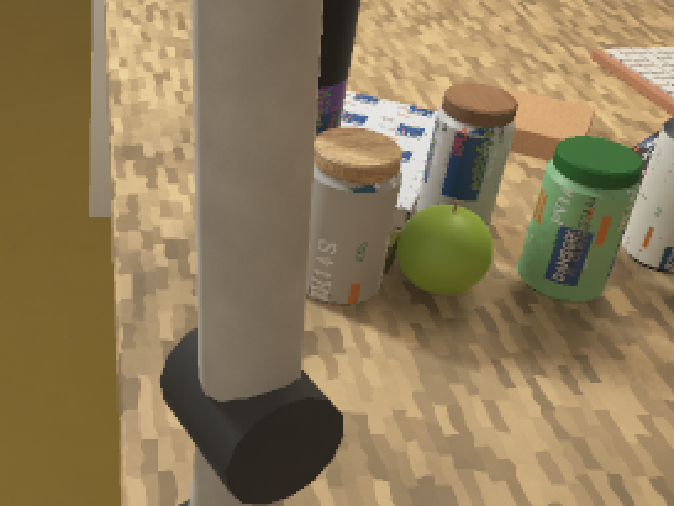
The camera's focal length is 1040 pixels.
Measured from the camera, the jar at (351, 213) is thirty-one inches away.
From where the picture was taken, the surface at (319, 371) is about thirty inches away.
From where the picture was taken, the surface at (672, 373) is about thirty-two inches away.
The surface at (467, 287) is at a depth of thirty-three inches.
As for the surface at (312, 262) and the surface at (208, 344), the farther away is the surface at (312, 262).
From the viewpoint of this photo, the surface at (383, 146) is thirty-one inches away.
